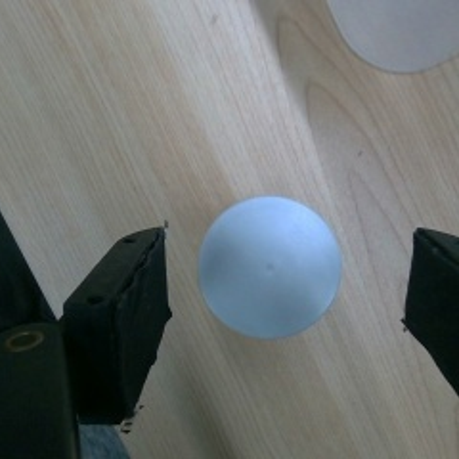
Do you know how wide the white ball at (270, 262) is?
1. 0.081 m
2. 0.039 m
2
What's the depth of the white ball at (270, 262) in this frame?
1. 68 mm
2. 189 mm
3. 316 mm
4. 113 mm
4
